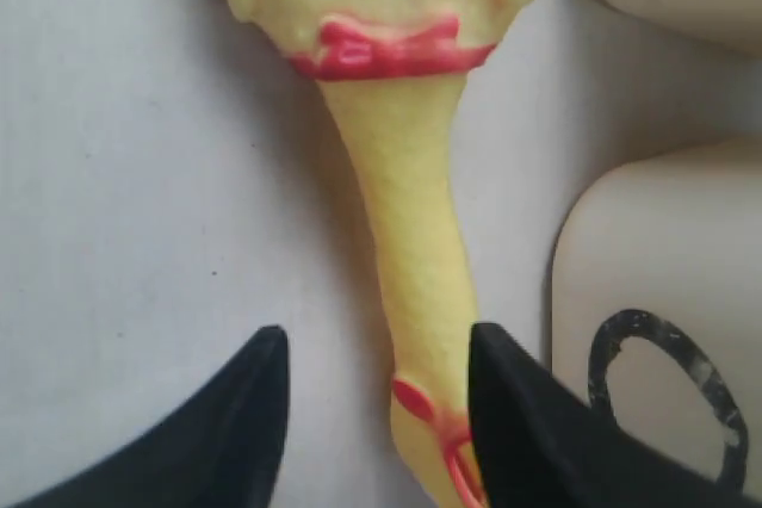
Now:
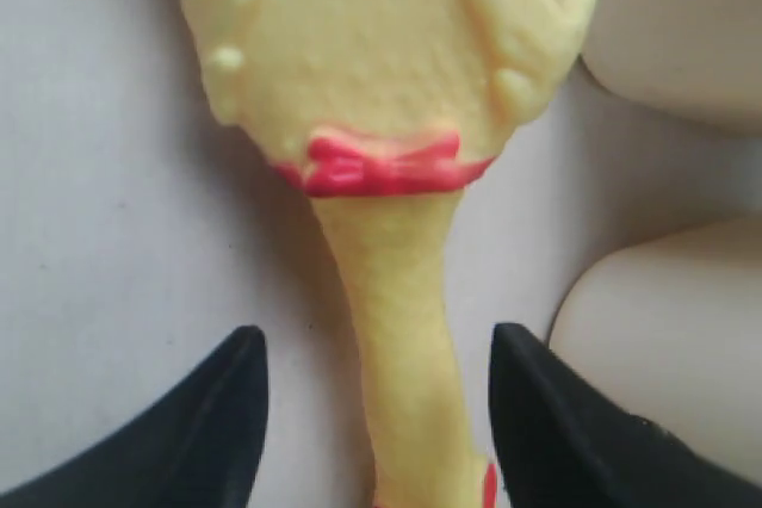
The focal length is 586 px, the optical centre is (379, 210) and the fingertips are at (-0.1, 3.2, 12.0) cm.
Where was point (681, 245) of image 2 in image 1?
[681, 157]
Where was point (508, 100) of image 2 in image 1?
out of view
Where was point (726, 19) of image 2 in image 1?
out of view
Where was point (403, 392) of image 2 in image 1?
[412, 270]
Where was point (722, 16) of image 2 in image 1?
out of view
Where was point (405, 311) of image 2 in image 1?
[412, 194]
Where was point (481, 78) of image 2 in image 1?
out of view
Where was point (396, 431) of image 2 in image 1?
[408, 305]
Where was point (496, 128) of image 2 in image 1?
[495, 13]
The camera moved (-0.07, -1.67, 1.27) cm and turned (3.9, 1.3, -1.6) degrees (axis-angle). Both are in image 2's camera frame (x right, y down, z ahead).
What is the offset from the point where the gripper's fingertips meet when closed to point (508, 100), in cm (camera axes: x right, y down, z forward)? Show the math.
In image 1: out of view, so can't triangulate
Depth ~ 11.2 cm
Right of the camera = (x - centre x) * depth / focal length = (508 - 379) * 11.2 / 586 = 2.5 cm
Down from the camera = (y - centre y) * depth / focal length = (100 - 210) * 11.2 / 586 = -2.1 cm
Offset = (right, down, depth) - fingertips = (2.5, -2.1, 11.2) - (-0.1, 3.2, 12.0) = (2.6, -5.3, -0.8) cm
Would closing now pinch that exact spot? no
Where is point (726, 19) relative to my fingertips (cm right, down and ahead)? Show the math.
In image 1: out of view, so can't triangulate
Depth ~ 16.6 cm
Right of the camera ~ 9.7 cm
Down from the camera ~ -5.3 cm
Offset = (right, down, depth) - fingertips = (9.7, -5.3, 16.6) - (-0.1, 3.2, 12.0) = (9.8, -8.5, 4.6) cm
Would closing now pinch that exact spot? no
